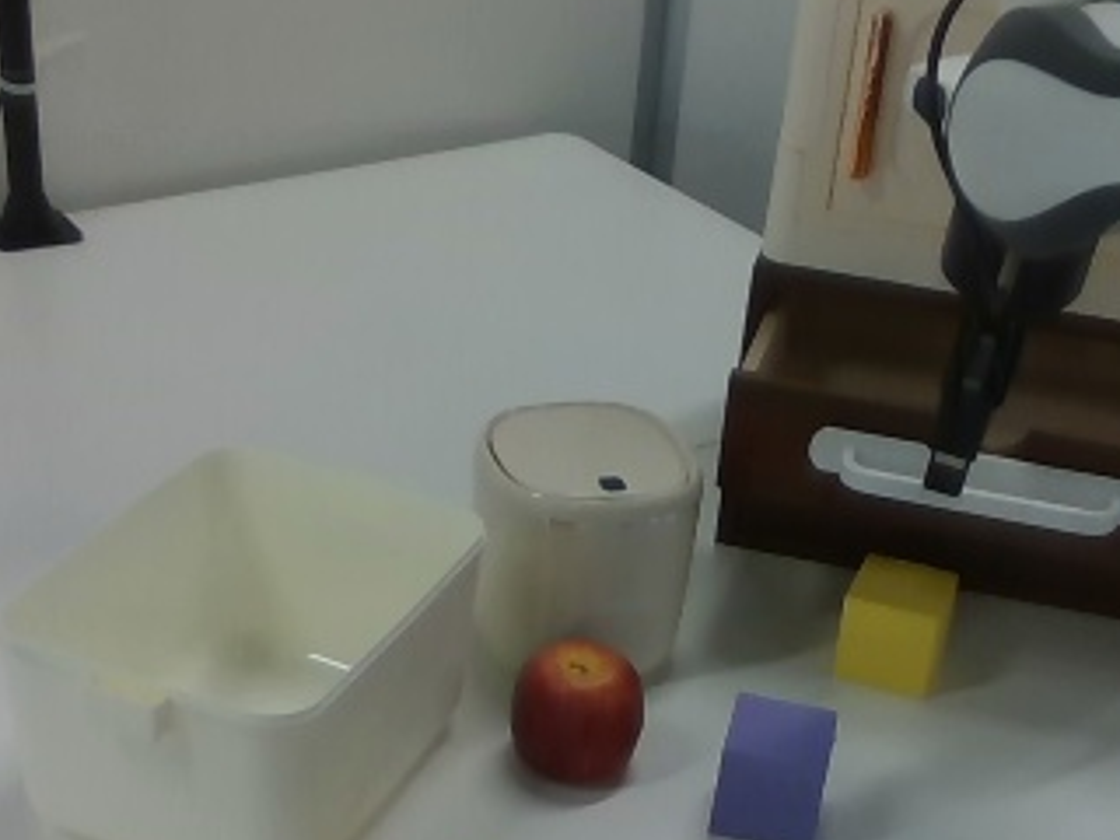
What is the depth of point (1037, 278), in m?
1.049
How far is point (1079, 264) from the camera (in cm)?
105.2
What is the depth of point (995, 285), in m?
1.057
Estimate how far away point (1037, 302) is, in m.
1.060
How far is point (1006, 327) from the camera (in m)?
1.070
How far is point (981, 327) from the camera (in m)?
1.074
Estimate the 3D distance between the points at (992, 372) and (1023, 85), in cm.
25.2
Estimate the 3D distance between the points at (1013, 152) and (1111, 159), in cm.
4.5
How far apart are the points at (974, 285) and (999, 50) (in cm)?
20.5
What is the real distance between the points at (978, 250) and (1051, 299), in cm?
4.5
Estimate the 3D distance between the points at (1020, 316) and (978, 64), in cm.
20.6
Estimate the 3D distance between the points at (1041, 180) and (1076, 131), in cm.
2.6
